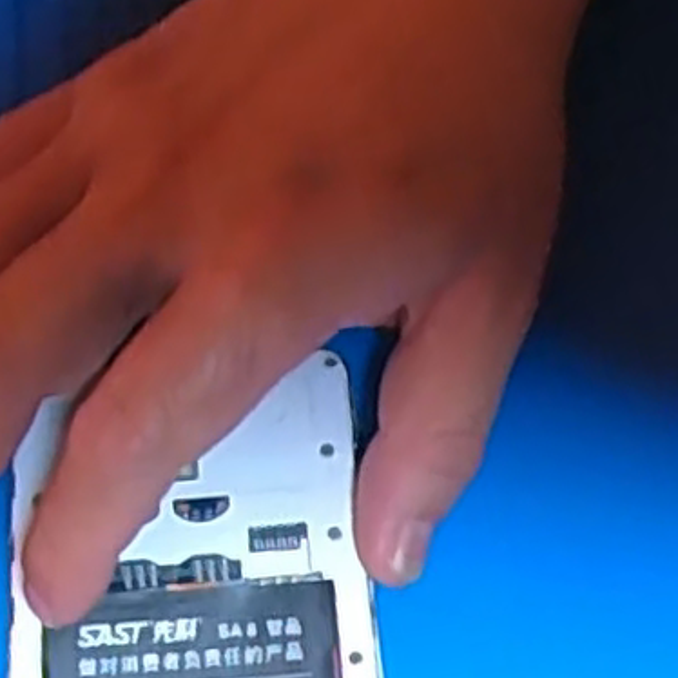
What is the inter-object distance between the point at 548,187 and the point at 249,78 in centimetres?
6.4

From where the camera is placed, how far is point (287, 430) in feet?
0.784

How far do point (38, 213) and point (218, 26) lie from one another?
0.053 metres

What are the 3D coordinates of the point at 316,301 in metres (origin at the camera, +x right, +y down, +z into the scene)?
(-0.004, -0.007, 0.209)

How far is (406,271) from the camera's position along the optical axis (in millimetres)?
215

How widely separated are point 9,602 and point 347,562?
6.6cm

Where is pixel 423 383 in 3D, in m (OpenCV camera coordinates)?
(0.016, 0.009, 0.229)

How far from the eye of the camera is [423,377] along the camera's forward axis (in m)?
0.229

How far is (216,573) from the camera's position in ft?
0.757

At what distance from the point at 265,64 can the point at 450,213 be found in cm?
4.5

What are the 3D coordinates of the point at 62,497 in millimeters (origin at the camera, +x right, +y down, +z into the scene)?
(-48, 27, 203)

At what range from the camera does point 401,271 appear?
21.5 cm

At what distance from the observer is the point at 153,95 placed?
0.722 ft

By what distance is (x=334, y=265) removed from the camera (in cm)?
20.8

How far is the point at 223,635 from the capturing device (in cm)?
22.9

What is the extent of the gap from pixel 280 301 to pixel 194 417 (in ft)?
0.082

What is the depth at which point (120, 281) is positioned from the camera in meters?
0.209
